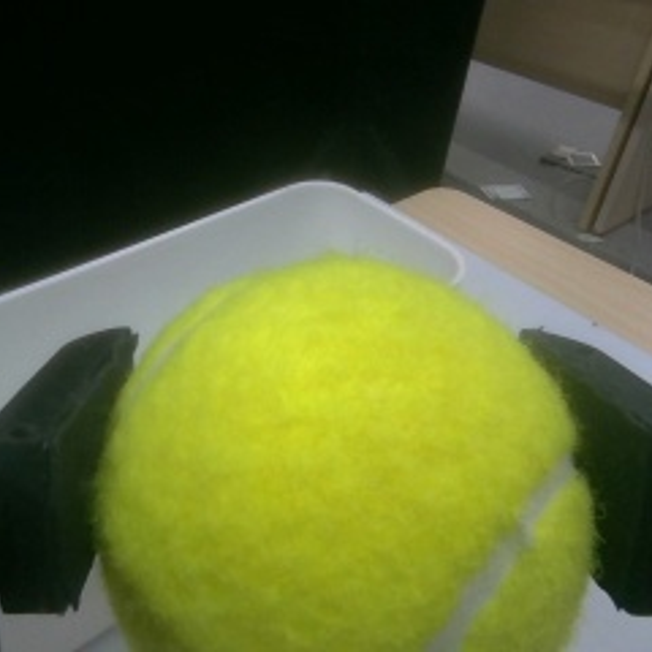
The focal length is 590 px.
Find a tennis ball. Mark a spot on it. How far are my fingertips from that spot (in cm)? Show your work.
Where the fingertips would meet: at (317, 360), depth ≈ 11.2 cm
Tennis ball: at (346, 501), depth ≈ 6.0 cm
Forward = object depth - fingertip depth = 6.0 - 11.2 = -5.2 cm
Right of the fingertips ≈ -0.1 cm
Down from the fingertips ≈ 1.1 cm
Total distance = √(forward² + right² + down²) = √((-5.2)² + (-0.1)² + 1.1²) = 5.3 cm
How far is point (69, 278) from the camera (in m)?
0.23
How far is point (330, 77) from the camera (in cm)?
125.2
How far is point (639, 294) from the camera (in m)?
0.41
